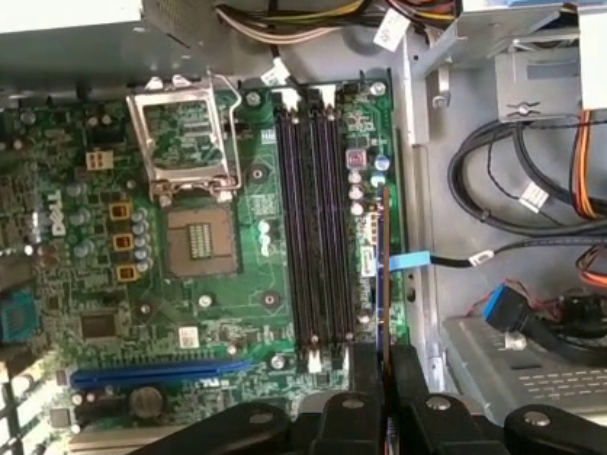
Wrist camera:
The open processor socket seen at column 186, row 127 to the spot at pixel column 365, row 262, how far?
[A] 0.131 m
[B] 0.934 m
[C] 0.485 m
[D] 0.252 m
A
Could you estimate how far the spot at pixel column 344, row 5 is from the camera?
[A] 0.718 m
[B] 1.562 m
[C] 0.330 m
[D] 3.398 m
C
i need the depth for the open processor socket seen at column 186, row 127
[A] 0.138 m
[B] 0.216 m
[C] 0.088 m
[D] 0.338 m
D
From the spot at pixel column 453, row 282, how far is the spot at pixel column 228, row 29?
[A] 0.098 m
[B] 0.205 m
B
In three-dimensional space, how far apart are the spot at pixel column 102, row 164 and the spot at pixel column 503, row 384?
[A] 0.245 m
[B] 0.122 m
A
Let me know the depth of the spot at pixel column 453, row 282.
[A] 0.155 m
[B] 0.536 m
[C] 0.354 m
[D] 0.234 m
C
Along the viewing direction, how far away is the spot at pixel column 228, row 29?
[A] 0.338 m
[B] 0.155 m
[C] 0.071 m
A
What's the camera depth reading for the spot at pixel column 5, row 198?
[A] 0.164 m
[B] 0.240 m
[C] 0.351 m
C
